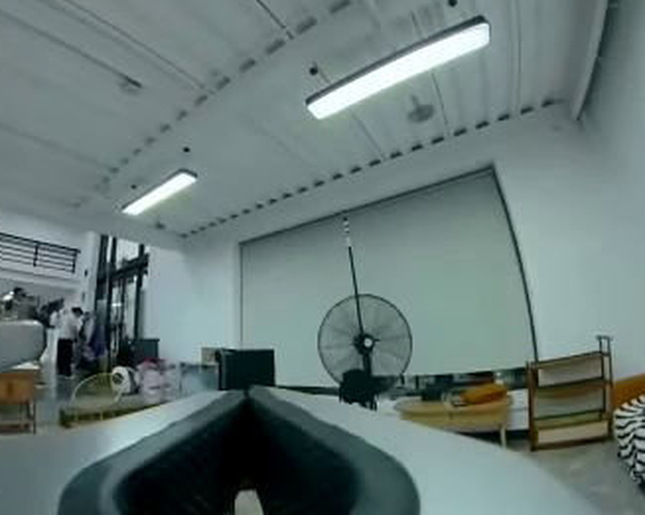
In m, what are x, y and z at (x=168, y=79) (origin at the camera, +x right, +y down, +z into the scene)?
(-1.009, -1.233, 1.647)

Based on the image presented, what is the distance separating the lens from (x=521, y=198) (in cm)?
264.0

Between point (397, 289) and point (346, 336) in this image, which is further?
point (397, 289)

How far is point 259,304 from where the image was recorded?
3910 mm

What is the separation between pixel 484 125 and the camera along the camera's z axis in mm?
2747

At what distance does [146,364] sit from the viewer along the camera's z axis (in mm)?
3615

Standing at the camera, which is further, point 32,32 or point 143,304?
point 143,304

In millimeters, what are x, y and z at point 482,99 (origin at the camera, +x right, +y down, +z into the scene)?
(1454, -1336, 2362)

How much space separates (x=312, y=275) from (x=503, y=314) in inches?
81.99

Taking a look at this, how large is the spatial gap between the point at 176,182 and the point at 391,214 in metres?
2.27

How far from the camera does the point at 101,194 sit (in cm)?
268.6

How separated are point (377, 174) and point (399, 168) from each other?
24.4 cm

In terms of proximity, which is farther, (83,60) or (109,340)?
(109,340)

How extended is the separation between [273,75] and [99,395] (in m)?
4.10

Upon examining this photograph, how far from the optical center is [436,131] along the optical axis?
277.3 centimetres

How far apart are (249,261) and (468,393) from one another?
306.2cm

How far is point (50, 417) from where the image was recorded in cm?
237.1

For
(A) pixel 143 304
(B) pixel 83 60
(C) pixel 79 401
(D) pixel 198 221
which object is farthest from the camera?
(A) pixel 143 304

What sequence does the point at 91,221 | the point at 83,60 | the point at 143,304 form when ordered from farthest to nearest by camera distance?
the point at 143,304 > the point at 91,221 > the point at 83,60

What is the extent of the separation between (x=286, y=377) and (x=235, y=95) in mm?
3139

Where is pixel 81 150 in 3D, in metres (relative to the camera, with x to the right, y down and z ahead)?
(-2.187, -0.993, 2.064)

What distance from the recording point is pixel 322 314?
3498 millimetres

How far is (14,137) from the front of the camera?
5.268 feet
